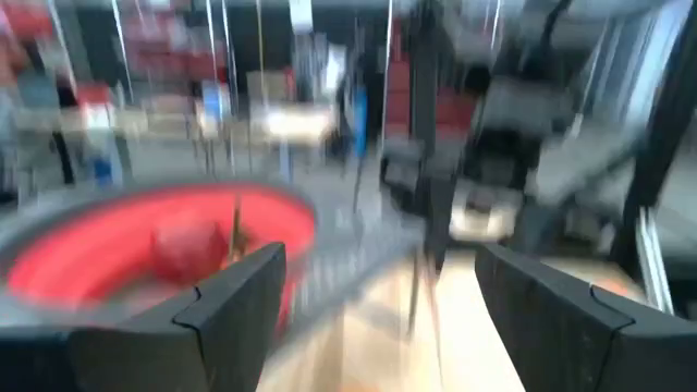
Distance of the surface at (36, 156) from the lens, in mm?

Roughly 2253 mm from the viewpoint.

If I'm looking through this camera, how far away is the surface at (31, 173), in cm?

Approximately 223.2 cm.

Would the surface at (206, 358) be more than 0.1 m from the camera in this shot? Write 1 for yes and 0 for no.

0

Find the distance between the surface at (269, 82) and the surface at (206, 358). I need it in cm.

Around 404.3 cm, point to point.

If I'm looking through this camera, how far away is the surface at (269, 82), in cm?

Around 379.4 cm.

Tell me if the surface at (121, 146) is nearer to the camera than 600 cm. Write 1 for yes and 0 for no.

1

